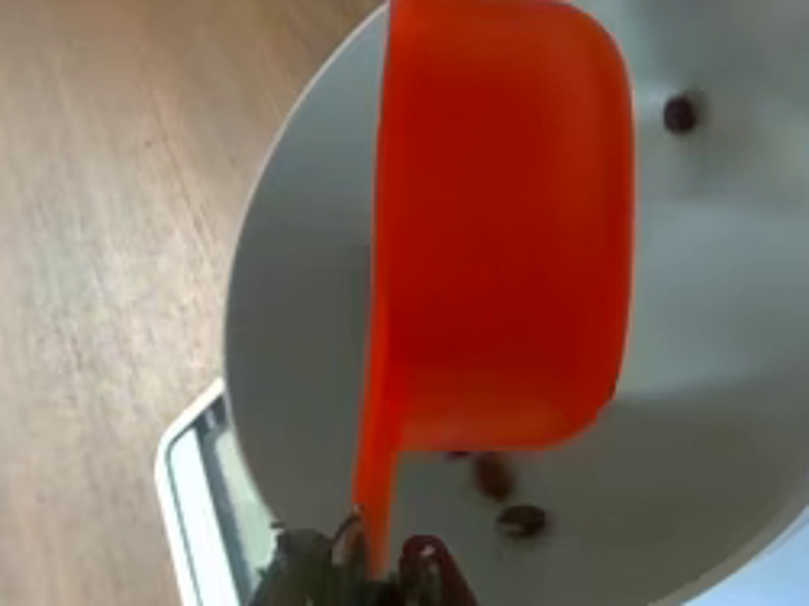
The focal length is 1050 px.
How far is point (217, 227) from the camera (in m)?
0.34
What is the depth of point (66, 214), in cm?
39.7
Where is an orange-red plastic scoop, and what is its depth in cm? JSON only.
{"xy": [501, 288], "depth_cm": 9.8}
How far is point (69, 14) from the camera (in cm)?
45.3
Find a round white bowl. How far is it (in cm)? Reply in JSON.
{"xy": [771, 207], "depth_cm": 18.5}
